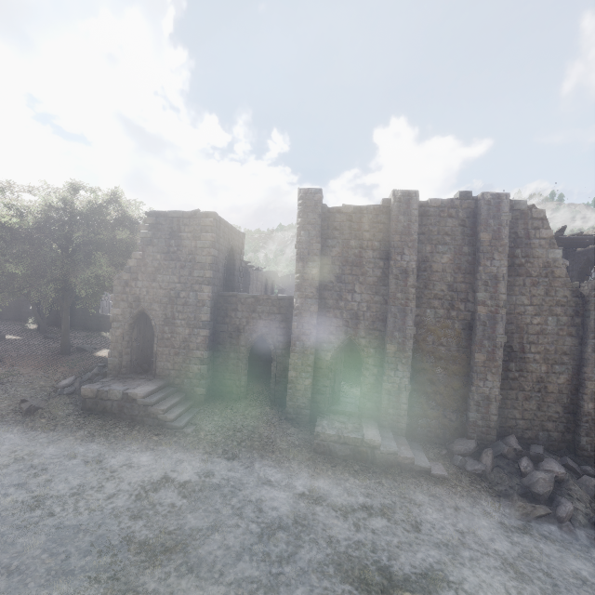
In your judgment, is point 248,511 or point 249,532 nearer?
point 249,532

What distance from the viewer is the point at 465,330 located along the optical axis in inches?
600

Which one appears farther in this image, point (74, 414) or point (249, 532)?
point (74, 414)

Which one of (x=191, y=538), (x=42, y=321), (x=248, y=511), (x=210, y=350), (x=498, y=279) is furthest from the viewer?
(x=42, y=321)

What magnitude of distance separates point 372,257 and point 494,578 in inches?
509

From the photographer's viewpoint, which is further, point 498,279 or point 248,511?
point 498,279

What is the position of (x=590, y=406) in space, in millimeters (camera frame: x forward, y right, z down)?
(14078, 13880, 5169)

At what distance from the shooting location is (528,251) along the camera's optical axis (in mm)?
14844

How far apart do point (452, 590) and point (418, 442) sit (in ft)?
22.5

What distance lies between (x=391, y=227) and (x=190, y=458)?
14.5 metres

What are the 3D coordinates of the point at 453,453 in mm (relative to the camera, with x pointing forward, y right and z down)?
(14680, 7684, 7684)

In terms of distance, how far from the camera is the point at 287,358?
1745 centimetres

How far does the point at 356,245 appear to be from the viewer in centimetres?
1606

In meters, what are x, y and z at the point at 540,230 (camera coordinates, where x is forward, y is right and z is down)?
(14.72, 12.03, -3.33)

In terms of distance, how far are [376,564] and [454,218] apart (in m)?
14.9

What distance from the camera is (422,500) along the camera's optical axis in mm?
11914

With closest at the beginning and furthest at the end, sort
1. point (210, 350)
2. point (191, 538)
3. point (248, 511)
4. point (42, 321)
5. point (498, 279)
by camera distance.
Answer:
point (191, 538)
point (248, 511)
point (498, 279)
point (210, 350)
point (42, 321)

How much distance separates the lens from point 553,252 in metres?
14.7

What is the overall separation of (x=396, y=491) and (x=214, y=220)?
624 inches

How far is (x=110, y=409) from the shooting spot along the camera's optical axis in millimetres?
15039

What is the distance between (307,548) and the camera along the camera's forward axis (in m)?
9.55

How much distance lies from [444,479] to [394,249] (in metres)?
10.8

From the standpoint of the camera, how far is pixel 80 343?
24.8 metres
